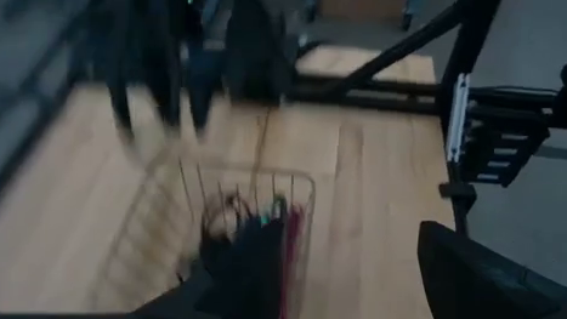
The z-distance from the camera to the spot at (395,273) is 22.2 inches.
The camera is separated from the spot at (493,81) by 85.7 inches.
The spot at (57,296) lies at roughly 22.0 inches from the camera.
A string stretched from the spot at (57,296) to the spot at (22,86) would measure 81.0 inches.
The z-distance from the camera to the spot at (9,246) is 24.1 inches.
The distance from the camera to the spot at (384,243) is 23.4 inches.
